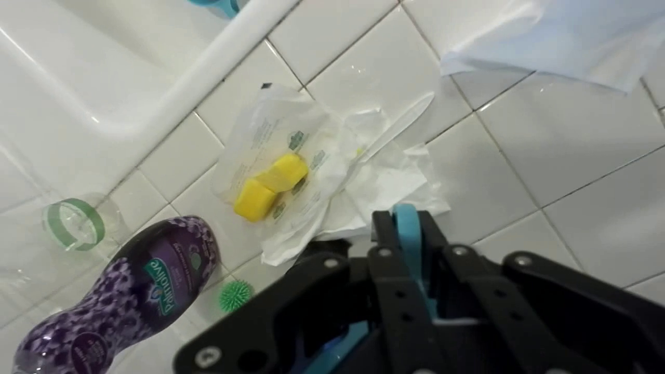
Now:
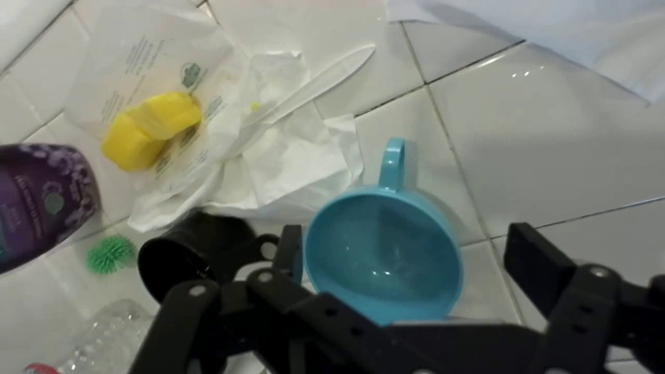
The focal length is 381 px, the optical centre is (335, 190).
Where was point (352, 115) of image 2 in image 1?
[424, 143]
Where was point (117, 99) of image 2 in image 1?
[243, 169]
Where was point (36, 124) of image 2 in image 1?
[162, 204]
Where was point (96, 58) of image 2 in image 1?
[231, 143]
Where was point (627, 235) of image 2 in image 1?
[637, 181]
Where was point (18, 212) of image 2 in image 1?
[179, 271]
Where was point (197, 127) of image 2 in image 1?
[306, 176]
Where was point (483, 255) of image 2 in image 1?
[539, 221]
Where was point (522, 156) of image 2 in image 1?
[552, 144]
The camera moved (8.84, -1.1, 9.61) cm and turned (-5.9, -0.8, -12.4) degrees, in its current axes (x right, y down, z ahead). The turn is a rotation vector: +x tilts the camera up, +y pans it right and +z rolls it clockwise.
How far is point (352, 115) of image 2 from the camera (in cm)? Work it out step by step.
Match in image 1: (424, 143)
Lens distortion: small
Without the rotation = (424, 143) rotated by (5.9, 0.8, 12.4) degrees = (443, 124)
Parallax in x = 443 − 352 = 91 px
Pixels from centre = 443 − 335 = 108 px
Depth = (focal length × move right − pixels from centre × move ahead) ÷ parallax = (381 × 8.84 − 108 × 9.61) ÷ 91 = (3368.04 − 1037.88) ÷ 91 = 2330.16 ÷ 91 = 25.6 cm
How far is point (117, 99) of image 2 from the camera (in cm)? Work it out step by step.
Match in image 1: (243, 169)
Lens distortion: small
Without the rotation = (243, 169) rotated by (5.9, 0.8, 12.4) degrees = (258, 111)
Parallax in x = 258 − 117 = 141 px
Pixels from centre = 258 − 335 = -77 px
Depth = (focal length × move right − pixels from centre × move ahead) ÷ parallax = (381 × 8.84 − (-77) × 9.61) ÷ 141 = (3368.04 − (-739.97)) ÷ 141 = 4108.01 ÷ 141 = 29.1 cm
